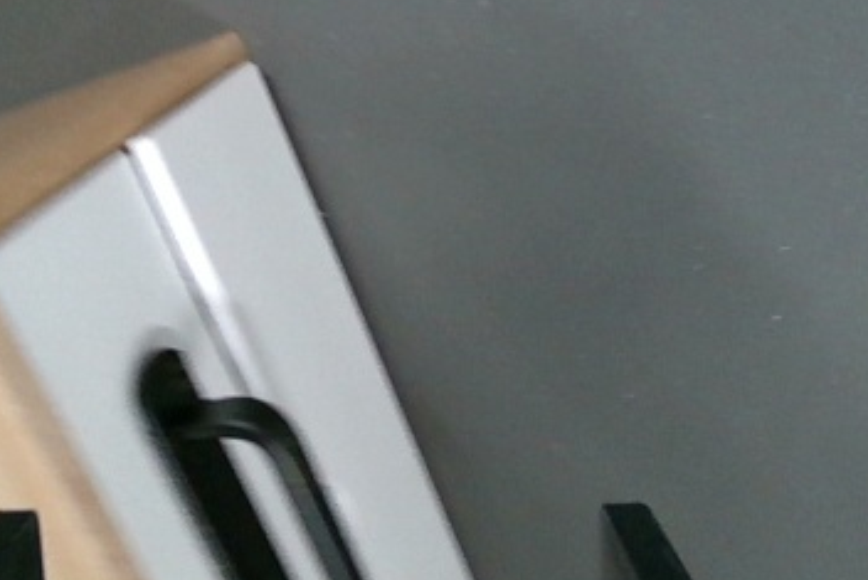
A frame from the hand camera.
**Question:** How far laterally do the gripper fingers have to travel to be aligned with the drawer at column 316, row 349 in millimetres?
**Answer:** left by 17

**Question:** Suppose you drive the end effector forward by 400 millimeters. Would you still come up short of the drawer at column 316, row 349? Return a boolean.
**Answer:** False

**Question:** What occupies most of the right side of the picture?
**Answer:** A plain grey surface

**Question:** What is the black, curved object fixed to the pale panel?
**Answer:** A handle

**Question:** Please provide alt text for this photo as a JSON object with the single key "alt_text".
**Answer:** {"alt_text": "A tilted, slightly blurred close-up of a pale panel with a black handle and light wooden edges, set against a plain grey surface."}

